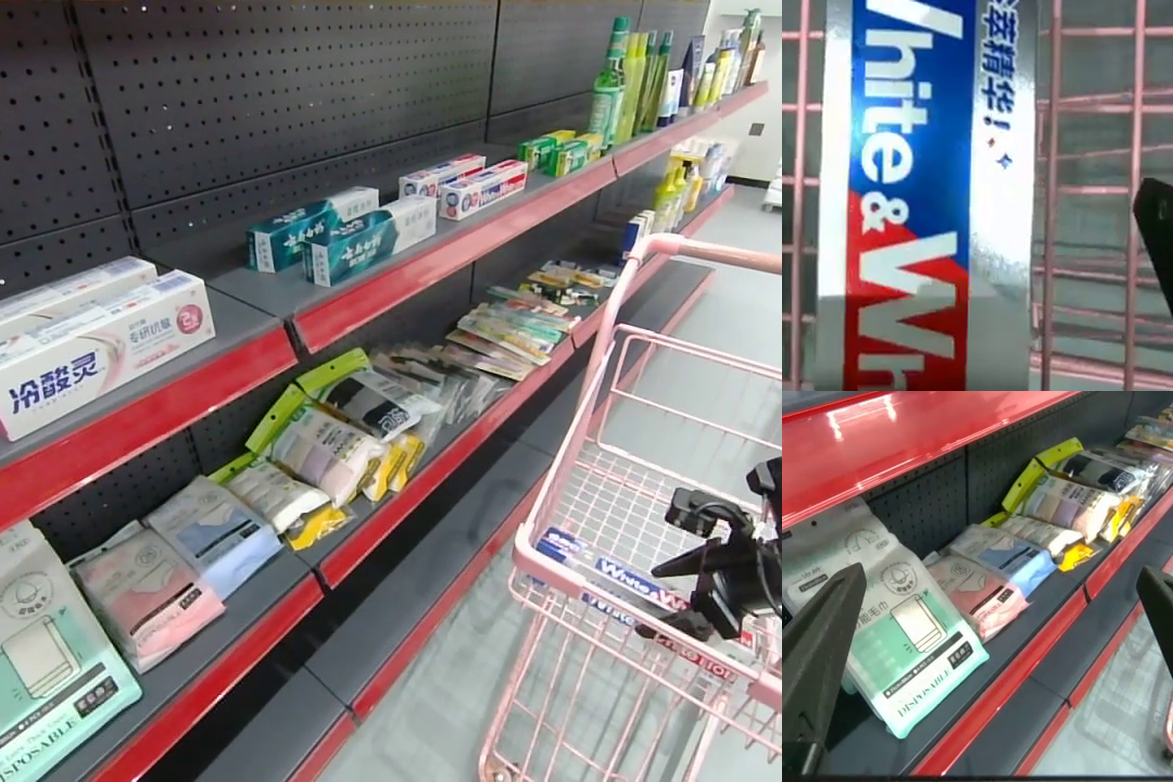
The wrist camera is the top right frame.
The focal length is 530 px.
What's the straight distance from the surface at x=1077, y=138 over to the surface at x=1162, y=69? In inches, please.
about 5.7 in
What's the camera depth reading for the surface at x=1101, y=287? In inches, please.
about 30.0 in
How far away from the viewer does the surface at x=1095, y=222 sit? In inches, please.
about 30.0 in
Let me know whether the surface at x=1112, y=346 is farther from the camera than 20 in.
yes
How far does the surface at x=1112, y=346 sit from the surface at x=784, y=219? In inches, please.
about 20.1 in
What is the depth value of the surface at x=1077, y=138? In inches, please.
about 30.0 in
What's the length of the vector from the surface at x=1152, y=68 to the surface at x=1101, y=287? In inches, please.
about 12.2 in
